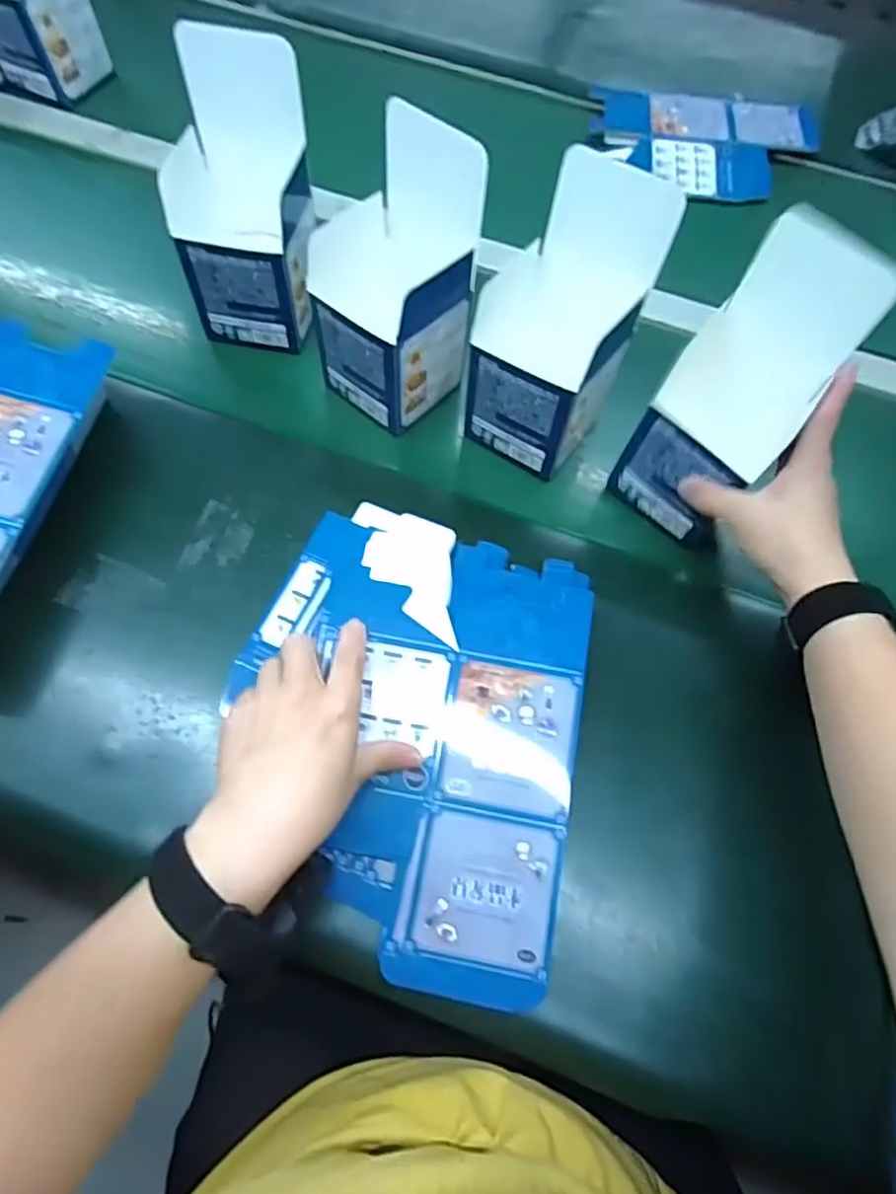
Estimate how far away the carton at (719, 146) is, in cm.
67.9
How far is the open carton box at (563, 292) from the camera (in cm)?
44.1
